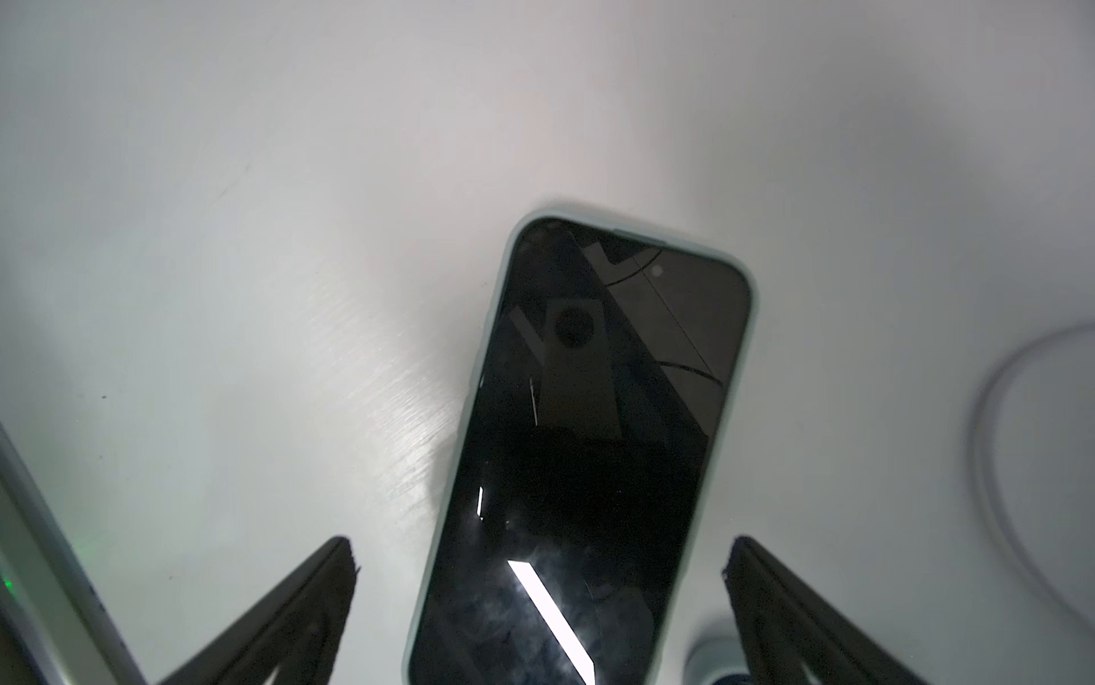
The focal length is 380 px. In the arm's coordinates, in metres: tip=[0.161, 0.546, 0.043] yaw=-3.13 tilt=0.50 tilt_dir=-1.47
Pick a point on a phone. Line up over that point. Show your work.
Phone: at (610, 355)
Where the gripper would land: (544, 520)
Offset right in the image ~ 0.020 m
Offset up in the image ~ 0.047 m
Image right, in the arm's axes = (cos(yaw), sin(yaw)) = (cos(-3.13), sin(-3.13)) = (-1.000, -0.012)
Image up, in the arm's axes = (-sin(yaw), cos(yaw)) = (0.012, -1.000)
Move = offset right * image right + offset up * image up = 0.020 * (-1.000, -0.012) + 0.047 * (0.012, -1.000) = (-0.019, -0.047) m
Target = tip + move = (0.161, 0.546) + (-0.019, -0.047) = (0.142, 0.499) m
Distance to move = sqrt((-0.019)**2 + (-0.047)**2) = 0.051 m
Lined up to begin with (within 0.02 m)? 0.051 >= 0.02, so no
